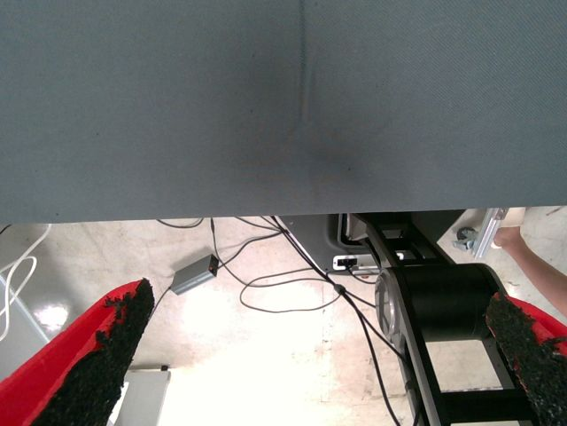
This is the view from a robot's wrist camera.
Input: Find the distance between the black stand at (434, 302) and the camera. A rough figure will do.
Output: about 48 centimetres
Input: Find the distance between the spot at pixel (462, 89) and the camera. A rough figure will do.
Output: about 20 centimetres
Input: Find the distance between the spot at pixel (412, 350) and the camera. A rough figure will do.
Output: about 46 centimetres
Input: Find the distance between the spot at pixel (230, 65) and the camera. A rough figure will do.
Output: about 18 centimetres
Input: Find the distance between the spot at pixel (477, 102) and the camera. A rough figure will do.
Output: about 20 centimetres
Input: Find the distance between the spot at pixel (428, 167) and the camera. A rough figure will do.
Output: about 22 centimetres
